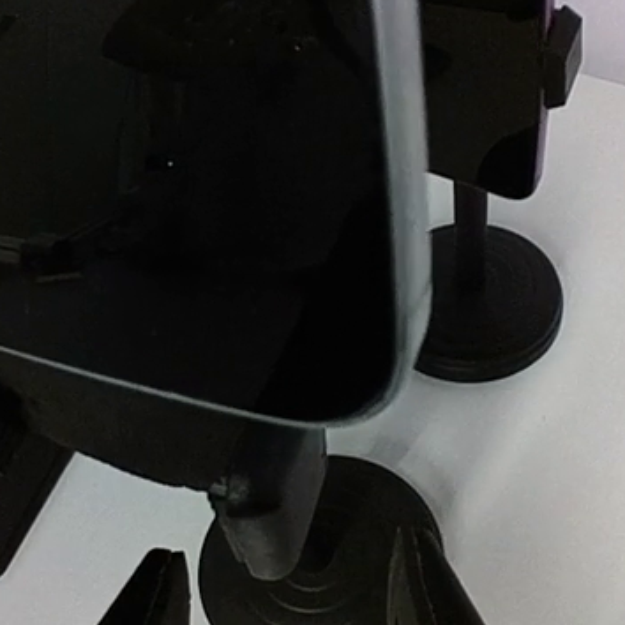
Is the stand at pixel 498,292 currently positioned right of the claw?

Yes.

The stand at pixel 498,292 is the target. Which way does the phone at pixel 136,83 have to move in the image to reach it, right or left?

Right.

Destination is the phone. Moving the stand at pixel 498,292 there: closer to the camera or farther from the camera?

Closer.

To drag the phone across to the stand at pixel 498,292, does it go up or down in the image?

Down.

